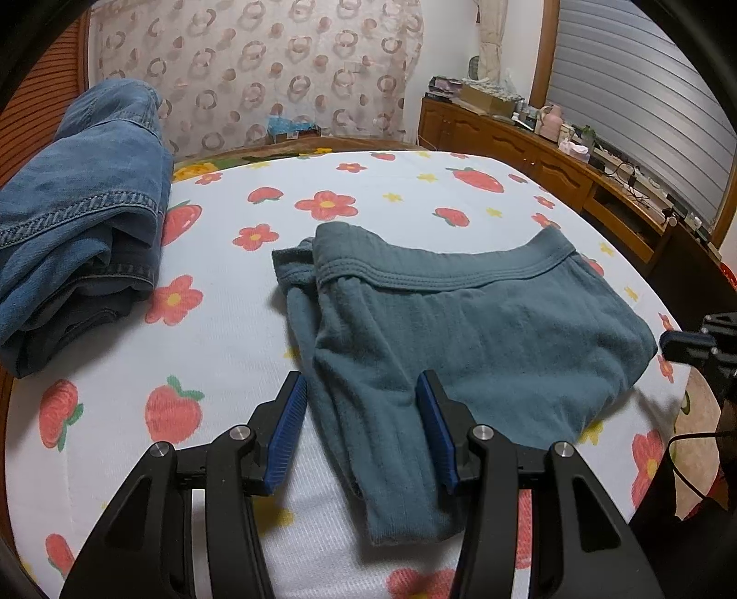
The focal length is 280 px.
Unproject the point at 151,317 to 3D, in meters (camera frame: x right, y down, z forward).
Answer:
(-0.130, 0.004, 0.142)

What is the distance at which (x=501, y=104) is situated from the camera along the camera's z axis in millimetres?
1267

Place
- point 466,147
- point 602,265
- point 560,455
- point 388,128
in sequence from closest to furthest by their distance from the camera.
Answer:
point 560,455
point 602,265
point 466,147
point 388,128

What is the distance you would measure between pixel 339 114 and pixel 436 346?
205.9 cm

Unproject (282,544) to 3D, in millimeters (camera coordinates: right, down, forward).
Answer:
(-30, 89, 78)

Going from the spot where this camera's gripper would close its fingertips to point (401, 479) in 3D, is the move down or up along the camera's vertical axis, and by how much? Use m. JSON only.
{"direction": "down", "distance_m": 0.020}

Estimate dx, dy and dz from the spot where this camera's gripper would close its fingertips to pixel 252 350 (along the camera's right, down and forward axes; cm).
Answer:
(-5.5, -1.5, 0.5)

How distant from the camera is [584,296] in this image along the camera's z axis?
0.153 metres

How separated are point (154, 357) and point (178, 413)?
39 millimetres

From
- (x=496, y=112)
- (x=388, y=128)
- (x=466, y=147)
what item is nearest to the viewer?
(x=496, y=112)

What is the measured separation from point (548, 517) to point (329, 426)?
0.276 feet

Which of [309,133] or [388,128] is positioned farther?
[388,128]

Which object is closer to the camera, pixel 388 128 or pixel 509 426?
pixel 509 426

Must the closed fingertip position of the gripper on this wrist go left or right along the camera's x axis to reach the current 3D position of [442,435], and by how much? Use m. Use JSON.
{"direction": "right", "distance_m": 0.025}

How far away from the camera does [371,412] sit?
0.097 meters

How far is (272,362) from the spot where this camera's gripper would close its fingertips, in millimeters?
44

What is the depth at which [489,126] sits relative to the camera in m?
1.302

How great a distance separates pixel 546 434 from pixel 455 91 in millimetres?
2145

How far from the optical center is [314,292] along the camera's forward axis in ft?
0.461

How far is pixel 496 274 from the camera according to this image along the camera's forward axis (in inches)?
6.03

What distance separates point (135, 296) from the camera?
5.65 inches

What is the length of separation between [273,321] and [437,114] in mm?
2152

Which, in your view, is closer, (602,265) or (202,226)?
(202,226)

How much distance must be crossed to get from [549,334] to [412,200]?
189mm

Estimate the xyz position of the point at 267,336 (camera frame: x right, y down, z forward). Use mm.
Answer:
(-49, 13, 143)

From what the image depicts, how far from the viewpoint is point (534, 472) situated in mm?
61

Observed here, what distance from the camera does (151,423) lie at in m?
0.101
